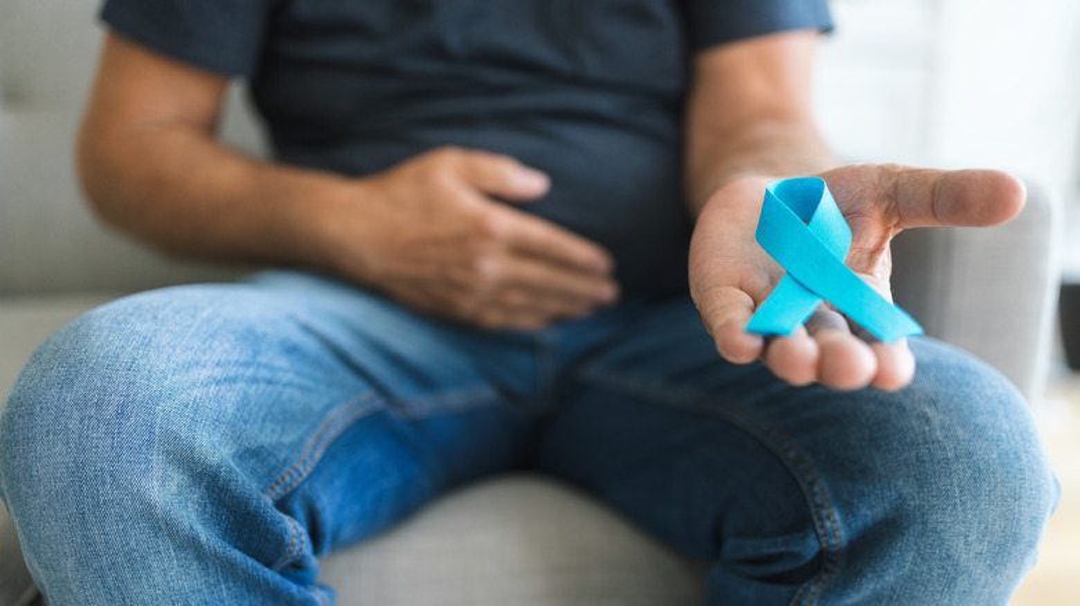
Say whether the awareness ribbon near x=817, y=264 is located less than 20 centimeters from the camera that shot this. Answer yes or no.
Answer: no
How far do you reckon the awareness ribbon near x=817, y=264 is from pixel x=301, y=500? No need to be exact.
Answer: approx. 33 centimeters
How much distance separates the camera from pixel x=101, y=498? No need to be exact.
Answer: approx. 50 centimeters
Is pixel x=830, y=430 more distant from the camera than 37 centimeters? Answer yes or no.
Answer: yes
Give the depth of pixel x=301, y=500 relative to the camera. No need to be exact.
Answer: approx. 58 centimeters
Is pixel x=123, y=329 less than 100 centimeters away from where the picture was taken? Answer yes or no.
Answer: yes
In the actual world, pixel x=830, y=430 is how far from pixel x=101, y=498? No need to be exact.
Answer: approx. 40 centimeters
